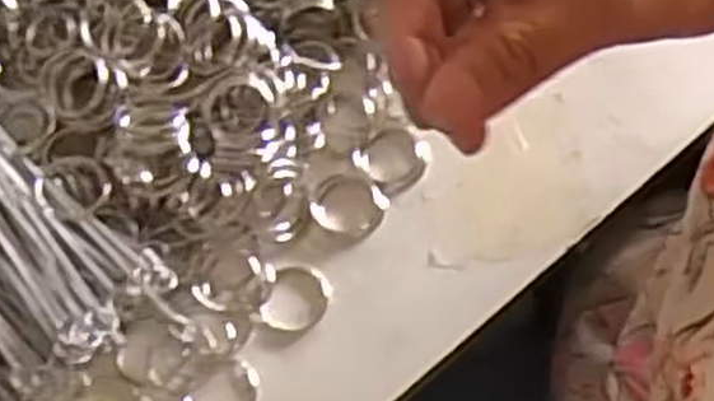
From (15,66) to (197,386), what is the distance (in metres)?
0.143

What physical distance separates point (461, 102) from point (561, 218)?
0.120m

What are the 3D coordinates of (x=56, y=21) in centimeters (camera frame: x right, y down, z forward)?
(-11.3, -6.7, 38.4)

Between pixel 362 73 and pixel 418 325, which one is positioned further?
pixel 362 73

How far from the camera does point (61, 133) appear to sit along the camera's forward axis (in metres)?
0.370

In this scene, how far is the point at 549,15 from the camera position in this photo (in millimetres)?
258

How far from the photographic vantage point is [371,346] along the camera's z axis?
348mm

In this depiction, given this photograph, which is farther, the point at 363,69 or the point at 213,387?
the point at 363,69

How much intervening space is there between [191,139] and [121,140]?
0.027m

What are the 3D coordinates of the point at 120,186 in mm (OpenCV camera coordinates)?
(-83, -5, 357)

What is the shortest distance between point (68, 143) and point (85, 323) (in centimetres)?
7.9

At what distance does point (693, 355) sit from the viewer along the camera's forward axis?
0.260 meters

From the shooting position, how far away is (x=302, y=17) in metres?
0.389

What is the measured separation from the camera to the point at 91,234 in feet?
1.137

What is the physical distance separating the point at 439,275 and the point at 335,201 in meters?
0.047

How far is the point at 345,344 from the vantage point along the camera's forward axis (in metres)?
0.349

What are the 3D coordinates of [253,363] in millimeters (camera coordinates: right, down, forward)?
(-35, 56, 347)

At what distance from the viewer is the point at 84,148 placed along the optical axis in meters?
0.377

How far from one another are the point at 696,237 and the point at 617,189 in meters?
0.090

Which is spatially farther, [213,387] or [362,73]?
[362,73]

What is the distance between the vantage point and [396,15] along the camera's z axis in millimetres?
265
